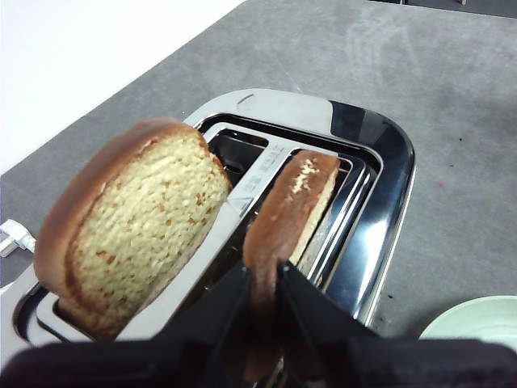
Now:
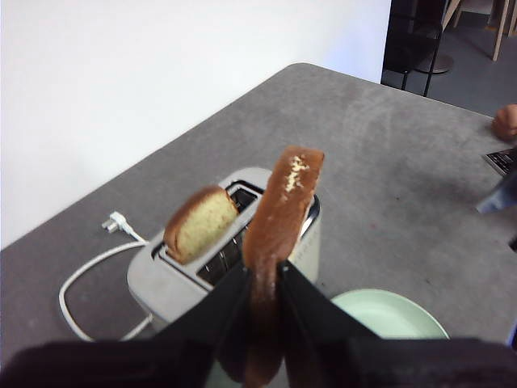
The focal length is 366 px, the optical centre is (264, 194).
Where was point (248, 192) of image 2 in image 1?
[243, 136]
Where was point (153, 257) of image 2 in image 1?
[23, 327]
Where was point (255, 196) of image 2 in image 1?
[260, 144]
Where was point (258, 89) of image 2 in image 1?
[217, 25]
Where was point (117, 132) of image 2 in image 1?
[2, 90]
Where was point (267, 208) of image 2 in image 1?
moved
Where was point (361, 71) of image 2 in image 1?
hidden
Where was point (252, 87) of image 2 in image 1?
[208, 24]
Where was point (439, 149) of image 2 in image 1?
[491, 68]
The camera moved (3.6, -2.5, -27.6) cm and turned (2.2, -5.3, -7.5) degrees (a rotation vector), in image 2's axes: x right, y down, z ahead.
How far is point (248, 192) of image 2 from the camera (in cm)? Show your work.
In image 1: (243, 136)
Lens distortion: small
Corrected for the turn = (243, 136) rotated by (-2.2, 5.3, 7.5) degrees = (284, 150)
Disparity in y = 150 - 192 = -42 px
Pixels from centre = 150 - 194 = -44 px
Depth = (focal length * move down - pixels from centre * move ahead) / disparity = (366 * (-2.5) - (-44) * (-27.6)) / (-42) = (-915 - 1214.4) / (-42) = -2129.4 / (-42) = 50.7 cm
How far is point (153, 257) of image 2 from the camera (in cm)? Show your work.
In image 1: (23, 327)
Lens distortion: small
Corrected for the turn = (23, 327) rotated by (-2.2, 5.3, 7.5) degrees = (51, 306)
Disparity in x = 51 - 153 = -102 px
Pixels from centre = 51 - 264 = -213 px
Depth = (focal length * move right - pixels from centre * move ahead) / disparity = (366 * 3.6 - (-213) * (-27.6)) / (-102) = (1317.6 - 5878.8) / (-102) = -4561.2 / (-102) = 44.7 cm
